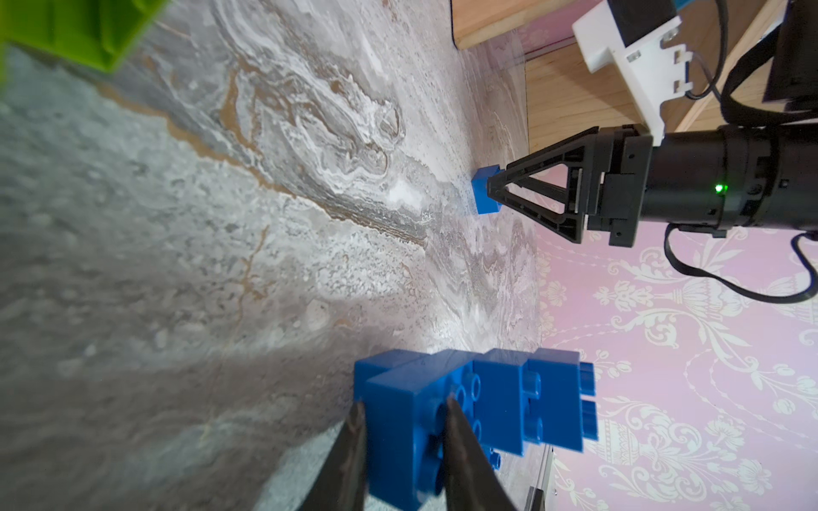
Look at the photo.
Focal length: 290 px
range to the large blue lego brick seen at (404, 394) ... 8.4 cm.
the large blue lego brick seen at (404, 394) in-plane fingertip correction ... Left by 0.0 cm; up by 1.5 cm.
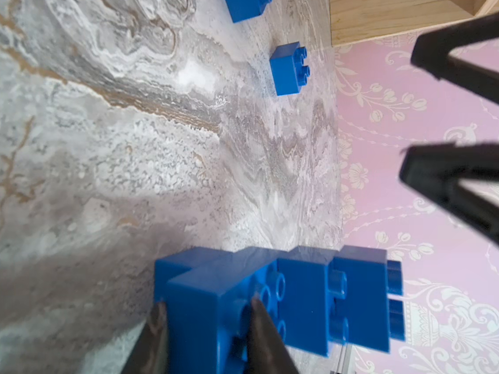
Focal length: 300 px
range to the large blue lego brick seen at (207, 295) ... 8.5 cm.
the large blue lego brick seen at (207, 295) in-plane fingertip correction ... Left by 0.0 cm; up by 1.4 cm.
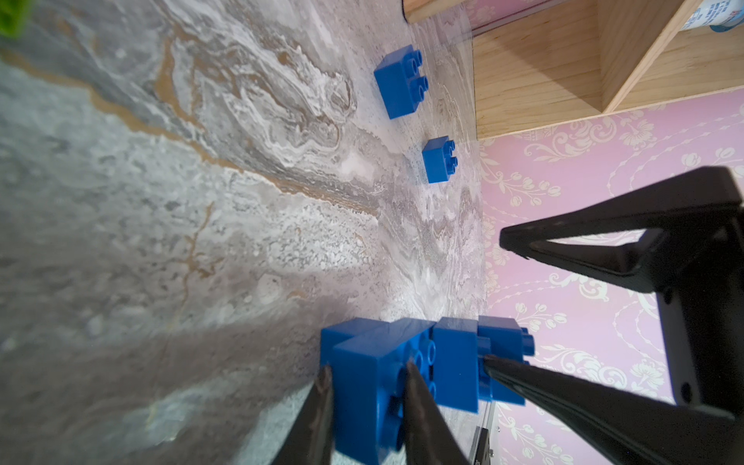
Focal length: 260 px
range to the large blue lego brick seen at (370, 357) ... 8.5 cm.
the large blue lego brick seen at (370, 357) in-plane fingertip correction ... Right by 0.0 cm; up by 1.5 cm.
